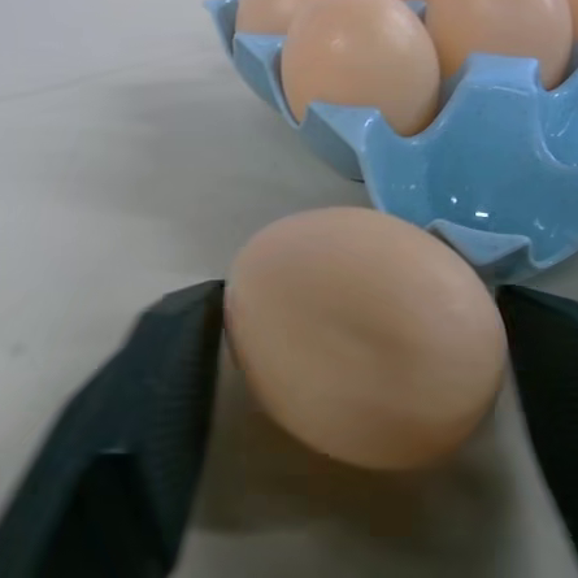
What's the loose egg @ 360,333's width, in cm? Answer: ~4.7 cm
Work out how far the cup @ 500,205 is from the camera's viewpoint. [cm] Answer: ~11.8 cm
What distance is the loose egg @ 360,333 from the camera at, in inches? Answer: ~3.0 in
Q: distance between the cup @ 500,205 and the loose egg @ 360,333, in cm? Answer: ~6.0 cm
